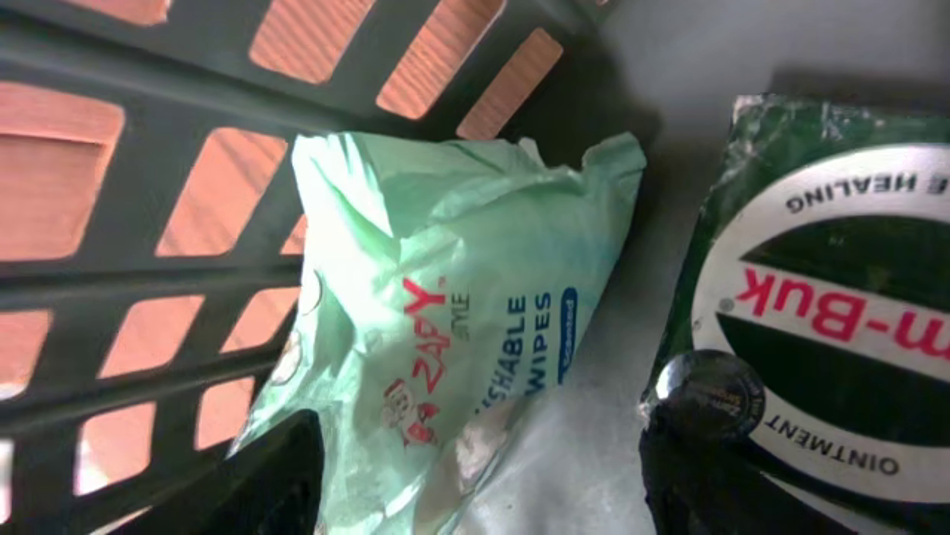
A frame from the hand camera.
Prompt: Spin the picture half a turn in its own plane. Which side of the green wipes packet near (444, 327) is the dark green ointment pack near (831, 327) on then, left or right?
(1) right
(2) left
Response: 2

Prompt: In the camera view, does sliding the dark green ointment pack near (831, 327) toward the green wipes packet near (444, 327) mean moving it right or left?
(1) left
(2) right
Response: 1

